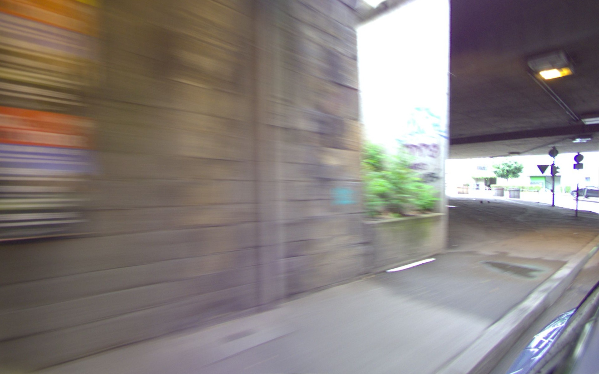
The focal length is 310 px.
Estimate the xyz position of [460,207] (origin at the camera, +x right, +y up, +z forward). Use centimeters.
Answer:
(935, -133, 1754)

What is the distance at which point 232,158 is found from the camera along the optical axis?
3159mm

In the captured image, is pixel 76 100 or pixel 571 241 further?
pixel 571 241

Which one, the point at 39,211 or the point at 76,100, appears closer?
the point at 39,211

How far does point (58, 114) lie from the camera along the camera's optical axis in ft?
7.29

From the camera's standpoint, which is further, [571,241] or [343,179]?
[571,241]

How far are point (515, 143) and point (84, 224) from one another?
2776 centimetres

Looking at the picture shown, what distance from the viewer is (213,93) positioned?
10.0 ft

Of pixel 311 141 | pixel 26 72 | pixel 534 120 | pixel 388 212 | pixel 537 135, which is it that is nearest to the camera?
pixel 26 72

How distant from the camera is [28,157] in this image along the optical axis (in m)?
2.12

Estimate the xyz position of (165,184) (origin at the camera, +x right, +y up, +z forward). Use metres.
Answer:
(-1.14, -0.01, 2.71)

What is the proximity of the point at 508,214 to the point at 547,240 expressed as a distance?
24.7ft

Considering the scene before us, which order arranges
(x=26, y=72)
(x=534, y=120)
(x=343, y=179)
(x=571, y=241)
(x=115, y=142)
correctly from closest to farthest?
(x=26, y=72)
(x=115, y=142)
(x=343, y=179)
(x=571, y=241)
(x=534, y=120)

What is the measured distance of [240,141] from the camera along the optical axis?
127 inches

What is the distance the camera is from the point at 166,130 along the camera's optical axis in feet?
9.00

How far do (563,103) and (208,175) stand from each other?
1423 cm

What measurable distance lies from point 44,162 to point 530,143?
27.9 metres

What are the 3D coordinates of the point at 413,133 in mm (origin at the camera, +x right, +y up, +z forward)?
(2606, 1067, 6844)

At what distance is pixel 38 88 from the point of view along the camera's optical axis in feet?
7.03

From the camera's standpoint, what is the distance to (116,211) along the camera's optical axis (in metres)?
2.47

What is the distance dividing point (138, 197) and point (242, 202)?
0.98 metres

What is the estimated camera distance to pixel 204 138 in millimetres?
2988

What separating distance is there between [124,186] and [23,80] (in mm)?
923
